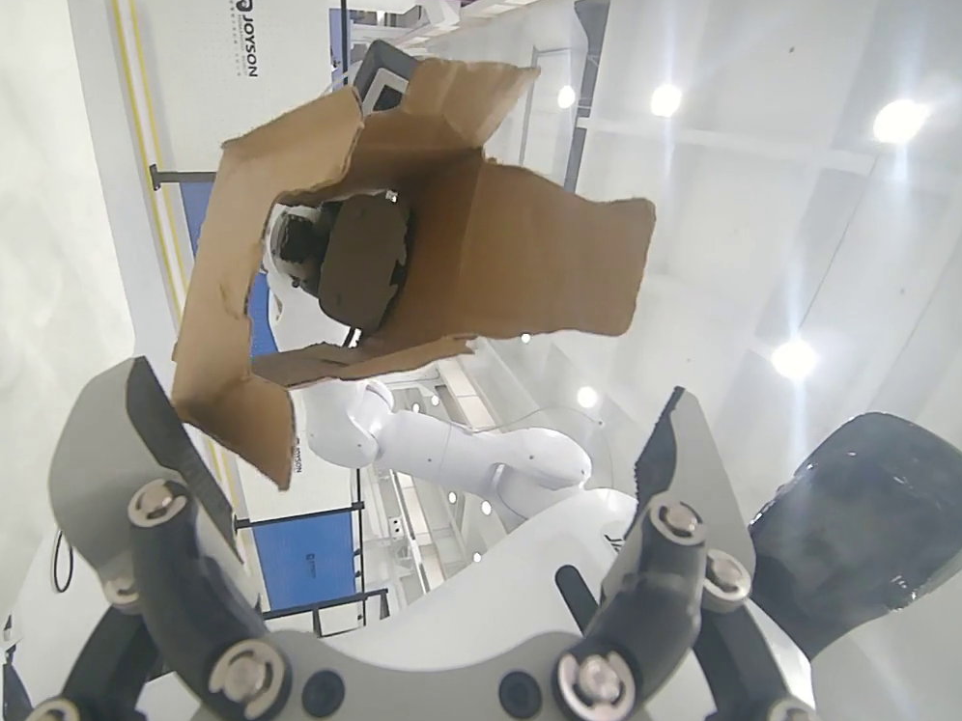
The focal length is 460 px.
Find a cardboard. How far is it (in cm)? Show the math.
Pixel: (509, 253)
Edges: (318, 98), (438, 358)
Span in the image = √((438 - 318)² + (358 - 98)²) = 286 px
Actual span ≈ 8.4 cm
Distance = focal length × actual span / span in the image = 460 × 8.4 / 286 = 13.5 cm
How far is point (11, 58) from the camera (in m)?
0.351
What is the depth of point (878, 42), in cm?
295.9
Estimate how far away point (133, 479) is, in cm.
8.0
